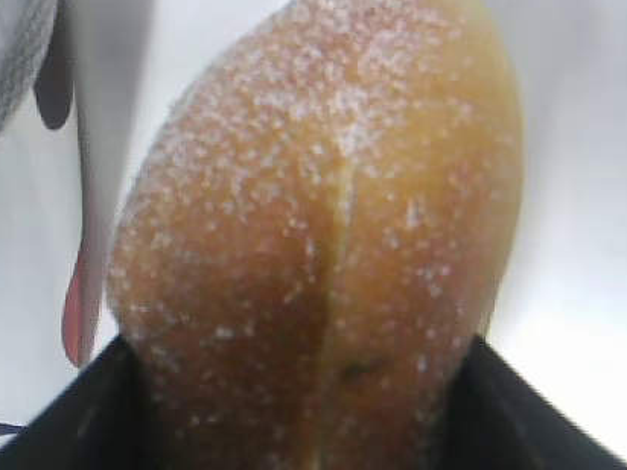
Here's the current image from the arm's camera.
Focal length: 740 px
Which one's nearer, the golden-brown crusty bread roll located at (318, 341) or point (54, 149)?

That would be the golden-brown crusty bread roll located at (318, 341).

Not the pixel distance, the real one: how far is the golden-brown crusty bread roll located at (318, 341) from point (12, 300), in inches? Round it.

Approximately 6 inches.

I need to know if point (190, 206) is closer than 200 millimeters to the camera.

Yes

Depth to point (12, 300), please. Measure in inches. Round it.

I'd say 9 inches.

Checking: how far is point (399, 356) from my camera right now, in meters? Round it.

Roughly 0.10 meters from the viewpoint.

